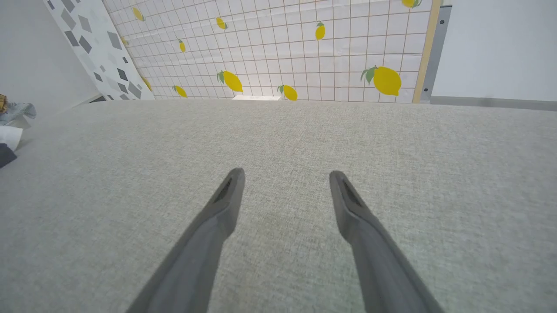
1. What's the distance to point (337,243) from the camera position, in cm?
11.3
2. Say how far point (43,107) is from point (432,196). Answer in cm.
215.5
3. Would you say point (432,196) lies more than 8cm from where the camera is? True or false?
true
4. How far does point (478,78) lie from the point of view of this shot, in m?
0.650
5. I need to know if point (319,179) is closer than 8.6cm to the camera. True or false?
false
